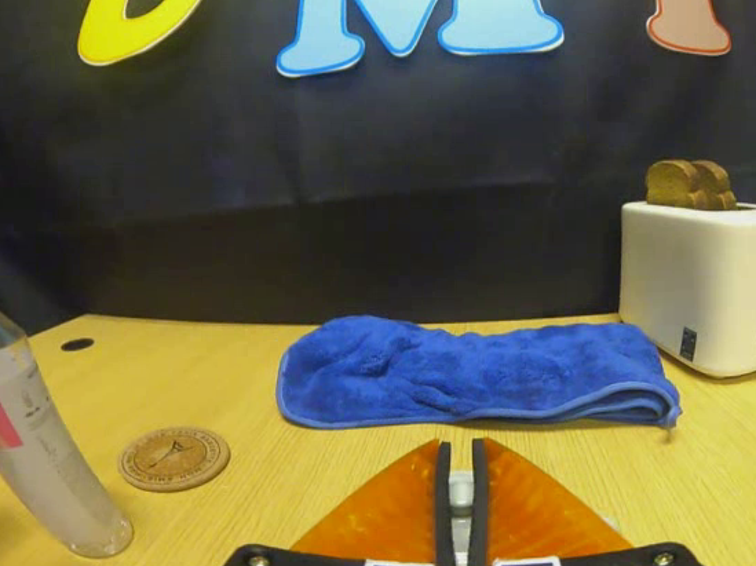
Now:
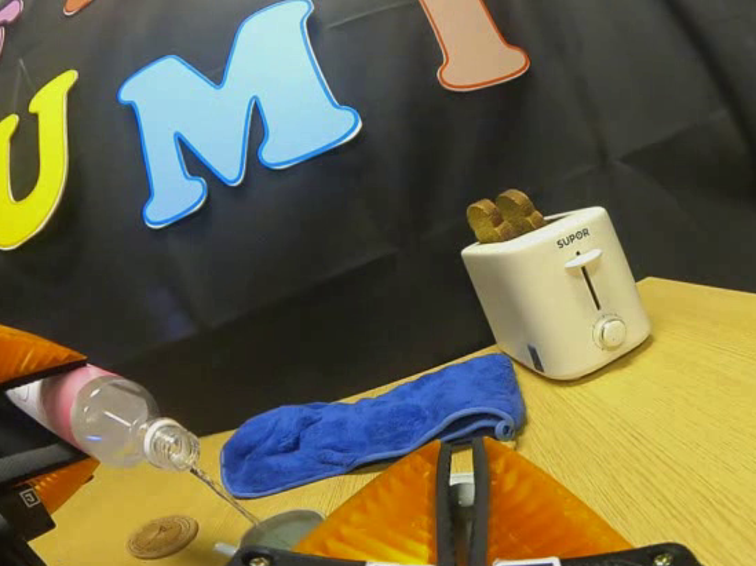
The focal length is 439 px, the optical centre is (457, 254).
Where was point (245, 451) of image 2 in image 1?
[318, 362]
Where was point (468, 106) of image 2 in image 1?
[665, 66]
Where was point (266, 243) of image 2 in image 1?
[411, 130]
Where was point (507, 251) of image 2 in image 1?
[714, 221]
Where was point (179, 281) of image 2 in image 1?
[293, 139]
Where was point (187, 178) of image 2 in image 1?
[345, 34]
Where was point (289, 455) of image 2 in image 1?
[372, 381]
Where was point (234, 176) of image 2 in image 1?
[402, 47]
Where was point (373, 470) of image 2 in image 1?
[488, 423]
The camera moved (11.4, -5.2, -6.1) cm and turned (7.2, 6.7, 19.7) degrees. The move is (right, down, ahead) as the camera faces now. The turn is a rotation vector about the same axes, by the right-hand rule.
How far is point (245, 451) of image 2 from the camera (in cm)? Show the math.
Same point in image 1: (318, 362)
Lens distortion: too large to triangulate
Depth by eye ≈ 39.5 cm
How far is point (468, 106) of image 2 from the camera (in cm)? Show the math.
Same point in image 1: (665, 66)
Lens distortion: too large to triangulate
Depth by eye ≈ 67.0 cm
